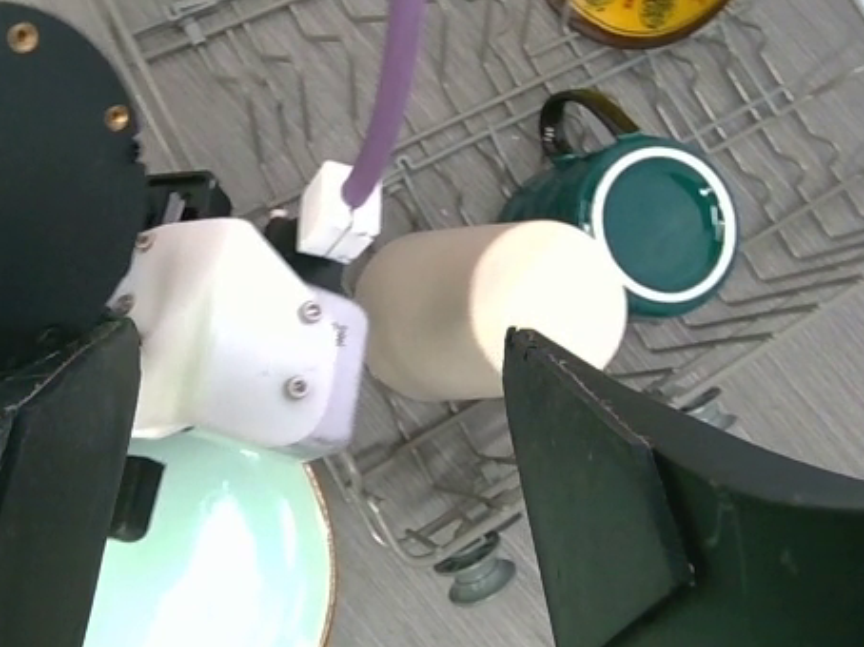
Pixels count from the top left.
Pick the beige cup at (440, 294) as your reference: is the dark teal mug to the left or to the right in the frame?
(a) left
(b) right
(b)
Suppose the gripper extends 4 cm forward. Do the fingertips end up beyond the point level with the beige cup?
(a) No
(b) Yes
(a)
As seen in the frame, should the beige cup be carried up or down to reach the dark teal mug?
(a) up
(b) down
(a)
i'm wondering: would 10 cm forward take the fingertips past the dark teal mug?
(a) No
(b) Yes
(a)
